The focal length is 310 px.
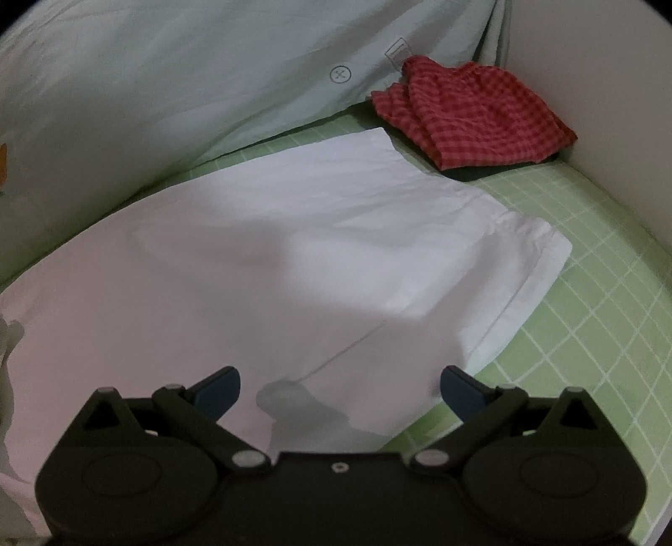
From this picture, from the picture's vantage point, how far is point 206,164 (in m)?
0.364

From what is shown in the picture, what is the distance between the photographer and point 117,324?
8.11 inches

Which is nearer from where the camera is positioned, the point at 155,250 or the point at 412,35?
the point at 155,250

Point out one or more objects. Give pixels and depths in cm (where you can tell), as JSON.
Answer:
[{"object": "folded red checked cloth", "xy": [475, 114], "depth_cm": 33.1}, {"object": "wall", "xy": [609, 84]}]

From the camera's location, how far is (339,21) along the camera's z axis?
27.2 cm

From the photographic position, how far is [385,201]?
27.7 cm

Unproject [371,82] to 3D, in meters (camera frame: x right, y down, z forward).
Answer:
(0.039, -0.298, 0.375)

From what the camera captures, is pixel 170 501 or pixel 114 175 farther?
pixel 114 175

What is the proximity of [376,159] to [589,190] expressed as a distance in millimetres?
305

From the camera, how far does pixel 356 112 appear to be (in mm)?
449

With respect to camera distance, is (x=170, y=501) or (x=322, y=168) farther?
(x=322, y=168)

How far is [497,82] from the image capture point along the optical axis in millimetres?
349

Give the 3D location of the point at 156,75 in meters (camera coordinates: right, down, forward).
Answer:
(-0.197, -0.225, 0.224)

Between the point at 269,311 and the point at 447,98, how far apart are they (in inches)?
13.55

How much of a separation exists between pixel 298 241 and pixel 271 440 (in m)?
0.159

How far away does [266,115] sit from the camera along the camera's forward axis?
350mm

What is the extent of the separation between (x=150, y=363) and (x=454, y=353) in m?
0.201

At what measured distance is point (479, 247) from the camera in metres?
0.219
